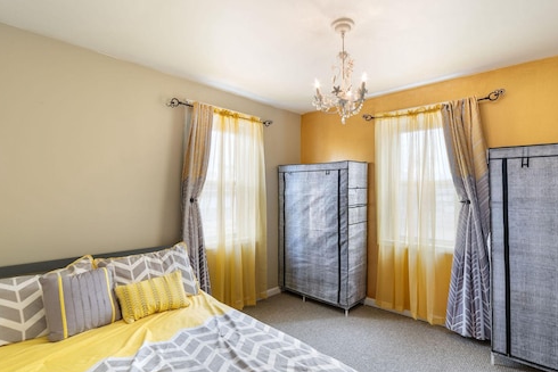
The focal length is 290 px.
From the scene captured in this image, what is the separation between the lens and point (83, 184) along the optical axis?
2.49 meters

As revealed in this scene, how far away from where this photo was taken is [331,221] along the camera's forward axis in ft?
10.9

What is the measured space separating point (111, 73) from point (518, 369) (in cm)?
419

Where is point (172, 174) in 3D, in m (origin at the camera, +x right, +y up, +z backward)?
(-1.07, 0.11, -3.02)

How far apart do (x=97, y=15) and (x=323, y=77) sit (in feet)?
6.23

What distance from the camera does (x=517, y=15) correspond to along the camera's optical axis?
5.95ft

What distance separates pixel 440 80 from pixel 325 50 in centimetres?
143

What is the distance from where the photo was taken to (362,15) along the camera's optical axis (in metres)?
1.88

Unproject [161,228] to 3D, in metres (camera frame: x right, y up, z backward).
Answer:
(-1.15, -0.42, -2.94)

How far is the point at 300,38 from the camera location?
2.19 m

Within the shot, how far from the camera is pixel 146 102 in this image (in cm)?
284

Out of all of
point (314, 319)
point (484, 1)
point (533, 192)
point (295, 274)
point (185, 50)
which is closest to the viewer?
point (484, 1)

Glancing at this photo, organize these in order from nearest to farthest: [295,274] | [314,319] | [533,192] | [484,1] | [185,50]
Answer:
[484,1]
[533,192]
[185,50]
[314,319]
[295,274]

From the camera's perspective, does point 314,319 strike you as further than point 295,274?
No

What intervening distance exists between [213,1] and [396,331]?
10.6 ft

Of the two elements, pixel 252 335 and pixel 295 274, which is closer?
pixel 252 335

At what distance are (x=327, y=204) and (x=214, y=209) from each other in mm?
1292

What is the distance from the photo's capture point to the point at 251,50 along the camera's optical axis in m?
2.44

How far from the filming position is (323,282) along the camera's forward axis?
3.39m

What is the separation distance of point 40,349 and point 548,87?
413cm

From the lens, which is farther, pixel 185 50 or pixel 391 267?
pixel 391 267

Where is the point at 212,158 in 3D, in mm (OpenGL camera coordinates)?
(-724, 302, -3268)

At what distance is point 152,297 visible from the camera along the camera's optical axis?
2158 millimetres
